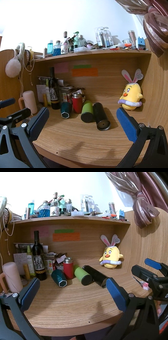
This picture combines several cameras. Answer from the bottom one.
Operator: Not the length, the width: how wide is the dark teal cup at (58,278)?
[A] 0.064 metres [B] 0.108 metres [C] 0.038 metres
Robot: A
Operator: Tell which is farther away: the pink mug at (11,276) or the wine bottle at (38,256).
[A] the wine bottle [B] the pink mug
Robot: A
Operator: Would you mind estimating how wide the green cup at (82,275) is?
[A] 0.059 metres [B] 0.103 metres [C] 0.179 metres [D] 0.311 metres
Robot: A
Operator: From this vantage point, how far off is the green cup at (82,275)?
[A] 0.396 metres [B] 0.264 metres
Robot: A
